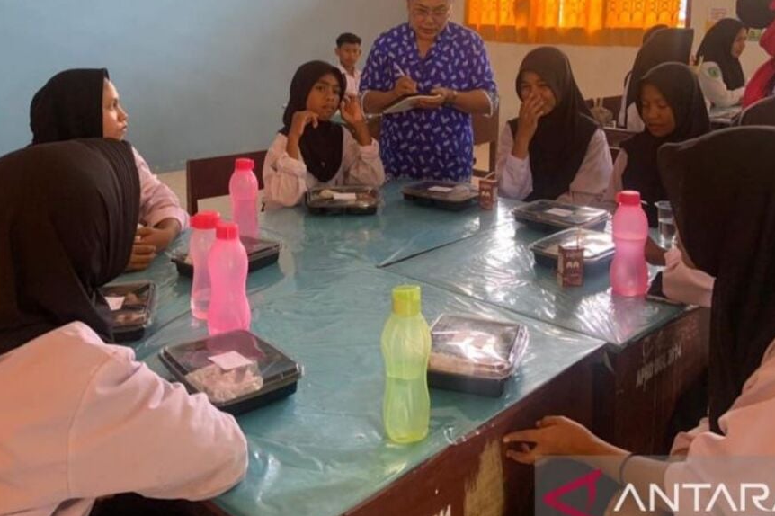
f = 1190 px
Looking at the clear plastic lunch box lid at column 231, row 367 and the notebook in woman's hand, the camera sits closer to the clear plastic lunch box lid.
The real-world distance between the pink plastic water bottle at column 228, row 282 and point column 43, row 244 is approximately 1.9 ft.
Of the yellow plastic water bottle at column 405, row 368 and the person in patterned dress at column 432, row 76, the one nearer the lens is the yellow plastic water bottle.
